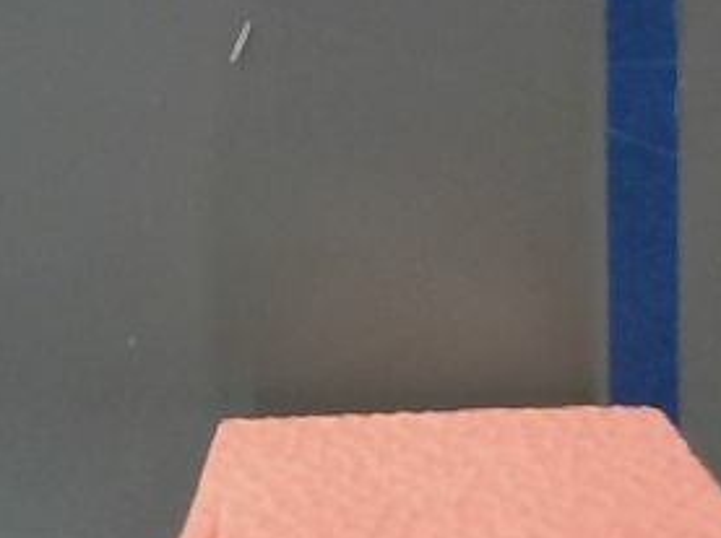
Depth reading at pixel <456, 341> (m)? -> 0.173
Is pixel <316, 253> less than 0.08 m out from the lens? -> no
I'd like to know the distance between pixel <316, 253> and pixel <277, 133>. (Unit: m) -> 0.018
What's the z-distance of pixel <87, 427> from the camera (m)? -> 0.176
